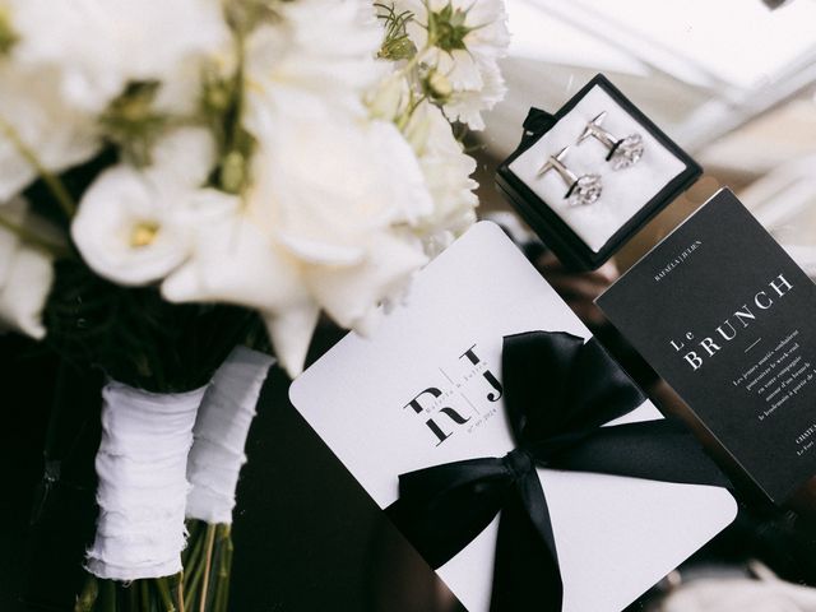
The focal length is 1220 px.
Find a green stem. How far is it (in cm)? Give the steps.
Position in the image: (194, 568)
Opposite edges: (190, 608), (200, 524)
Size in the image = √((200 - 190)² + (608 - 524)²) = 85 px
True size ≈ 3.5 cm
Depth = focal length × true size / size in the image = 1220 × 3.5 / 85 = 50.2 cm
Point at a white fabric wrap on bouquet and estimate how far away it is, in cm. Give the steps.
Position in the image: (143, 481)
Opposite edges: (133, 578), (151, 394)
Size in the image = √((151 - 133)² + (578 - 394)²) = 185 px
True size ≈ 7.1 cm
Depth = focal length × true size / size in the image = 1220 × 7.1 / 185 = 46.8 cm
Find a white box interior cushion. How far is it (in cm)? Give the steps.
Position in the image: (594, 161)
Opposite edges: (522, 153), (666, 184)
Size in the image = √((666 - 522)² + (184 - 153)²) = 147 px
True size ≈ 6.9 cm
Depth = focal length × true size / size in the image = 1220 × 6.9 / 147 = 57.3 cm
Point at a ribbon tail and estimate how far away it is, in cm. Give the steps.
Position in the image: (644, 454)
Opposite edges: (552, 457), (713, 460)
Size in the image = √((713 - 552)² + (460 - 457)²) = 161 px
True size ≈ 7.6 cm
Depth = focal length × true size / size in the image = 1220 × 7.6 / 161 = 57.6 cm
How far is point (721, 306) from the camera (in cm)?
59.1
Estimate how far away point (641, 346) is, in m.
0.587
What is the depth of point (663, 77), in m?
0.643
